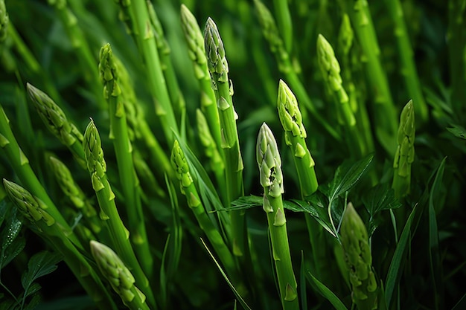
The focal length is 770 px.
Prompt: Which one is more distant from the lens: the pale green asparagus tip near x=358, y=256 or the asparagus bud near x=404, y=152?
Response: asparagus bud

